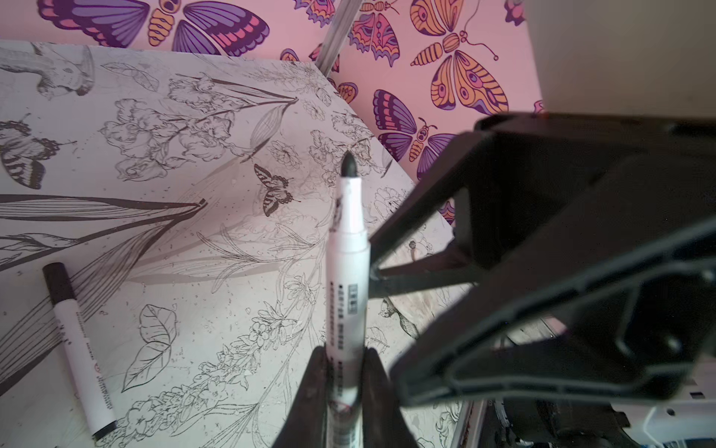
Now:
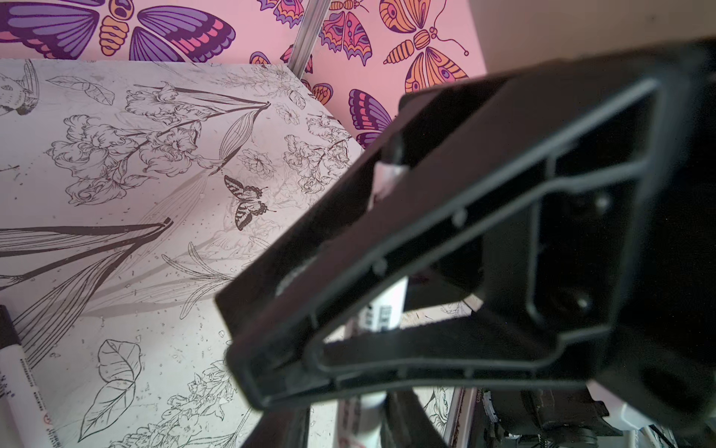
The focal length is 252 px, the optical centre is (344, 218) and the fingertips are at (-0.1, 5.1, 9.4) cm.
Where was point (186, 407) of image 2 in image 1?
[214, 374]
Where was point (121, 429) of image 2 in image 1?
[158, 386]
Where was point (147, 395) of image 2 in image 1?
[180, 359]
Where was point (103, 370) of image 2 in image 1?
[144, 331]
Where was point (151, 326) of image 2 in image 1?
[186, 297]
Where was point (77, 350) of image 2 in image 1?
[122, 310]
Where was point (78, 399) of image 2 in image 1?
[122, 354]
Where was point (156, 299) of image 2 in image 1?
[191, 272]
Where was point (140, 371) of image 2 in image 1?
[175, 336]
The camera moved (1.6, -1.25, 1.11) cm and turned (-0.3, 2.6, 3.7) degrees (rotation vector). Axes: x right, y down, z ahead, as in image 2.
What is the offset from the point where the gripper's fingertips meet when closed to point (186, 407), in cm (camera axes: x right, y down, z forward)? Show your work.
Same point in image 1: (214, 374)
Lens distortion: small
Corrected for the turn = (214, 374) rotated by (0.3, -2.6, -3.7) degrees = (210, 384)
Parallax in x = 210 − 186 = 24 px
Pixels from centre = 210 − 344 = -134 px
Depth = (focal length × move right − pixels from centre × move ahead) / parallax = (252 × 1.6 − (-134) × 1.11) / 24 = (403.2 − (-148.74)) / 24 = 551.94 / 24 = 23.0 cm
Right of the camera ≈ -14.4 cm
Down from the camera ≈ 16.2 cm
From the fingertips = (right, down, depth) − fingertips = (-14.4, 16.2, 23.0) − (-0.1, 5.1, 9.4) = (-14.3, 11.1, 13.6) cm
Would closing now pinch that exact spot? no
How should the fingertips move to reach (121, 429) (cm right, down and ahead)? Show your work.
Same point in image 1: (158, 386)
Lens distortion: small
Corrected for the turn = (158, 386) rotated by (0.3, -2.6, -3.7) degrees = (152, 402)
Parallax in x = 152 − 121 = 31 px
Pixels from centre = 152 − 344 = -192 px
Depth = (focal length × move right − pixels from centre × move ahead) / parallax = (252 × 1.6 − (-192) × 1.11) / 31 = (403.2 − (-213.12)) / 31 = 616.32 / 31 = 19.9 cm
Right of the camera ≈ -17.6 cm
Down from the camera ≈ 15.7 cm
From the fingertips = (right, down, depth) − fingertips = (-17.6, 15.7, 19.9) − (-0.1, 5.1, 9.4) = (-17.5, 10.6, 10.5) cm
Would closing now pinch that exact spot? no
